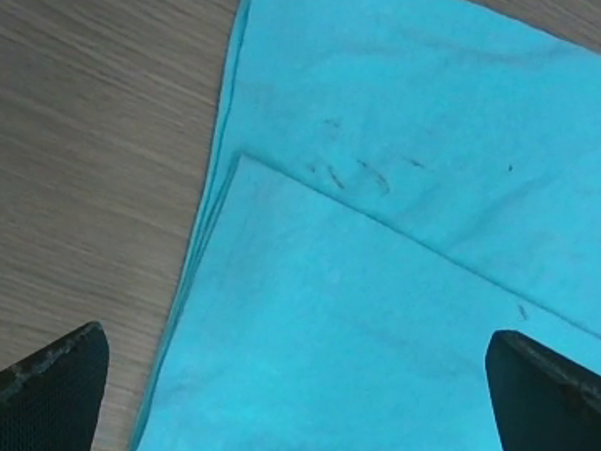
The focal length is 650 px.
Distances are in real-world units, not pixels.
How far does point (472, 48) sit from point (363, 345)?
172 millimetres

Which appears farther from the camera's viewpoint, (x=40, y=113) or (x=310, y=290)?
(x=310, y=290)

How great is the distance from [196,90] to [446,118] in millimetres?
134

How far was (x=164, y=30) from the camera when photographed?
31.8 cm

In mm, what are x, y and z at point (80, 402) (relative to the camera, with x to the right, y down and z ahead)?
(-43, 35, 127)

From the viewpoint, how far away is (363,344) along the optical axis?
34.6 centimetres

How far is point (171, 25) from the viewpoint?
319 millimetres

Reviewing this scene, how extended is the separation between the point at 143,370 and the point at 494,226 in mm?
205

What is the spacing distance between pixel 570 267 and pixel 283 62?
20.3 cm

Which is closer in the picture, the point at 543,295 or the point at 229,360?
the point at 229,360

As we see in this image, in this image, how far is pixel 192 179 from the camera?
32.3 cm

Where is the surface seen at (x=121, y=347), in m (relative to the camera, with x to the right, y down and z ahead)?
(-0.087, 0.059, 0.316)

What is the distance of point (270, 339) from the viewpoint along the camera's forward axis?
1.094ft

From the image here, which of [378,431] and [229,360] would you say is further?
[378,431]

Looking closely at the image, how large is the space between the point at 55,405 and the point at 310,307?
0.230m

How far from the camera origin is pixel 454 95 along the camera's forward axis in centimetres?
35.6

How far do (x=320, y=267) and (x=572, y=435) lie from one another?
242mm

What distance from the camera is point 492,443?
368mm

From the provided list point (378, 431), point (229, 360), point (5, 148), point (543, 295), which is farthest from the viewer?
point (543, 295)

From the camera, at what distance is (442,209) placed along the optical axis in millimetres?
356

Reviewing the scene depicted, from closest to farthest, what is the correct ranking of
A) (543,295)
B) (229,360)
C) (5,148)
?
(5,148), (229,360), (543,295)

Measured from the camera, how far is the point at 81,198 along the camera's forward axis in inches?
12.22

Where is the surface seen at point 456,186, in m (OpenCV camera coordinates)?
(0.086, -0.021, 0.358)
